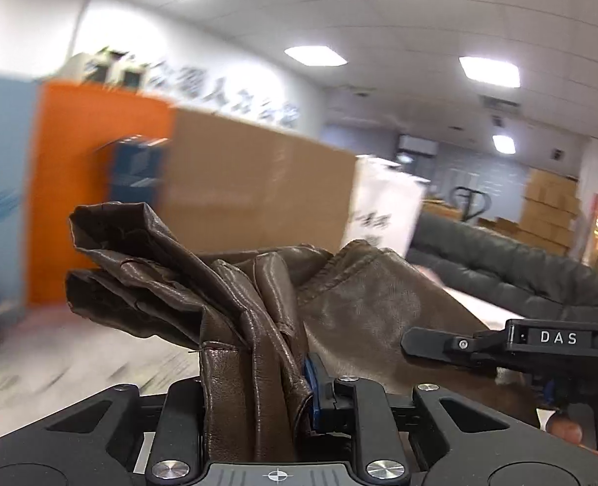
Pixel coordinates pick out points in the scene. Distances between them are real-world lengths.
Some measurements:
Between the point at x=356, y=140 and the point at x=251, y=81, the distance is 191 cm.
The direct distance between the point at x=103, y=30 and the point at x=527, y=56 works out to 415 cm.
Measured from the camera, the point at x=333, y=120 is 567 cm away.
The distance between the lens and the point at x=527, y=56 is 250 cm.
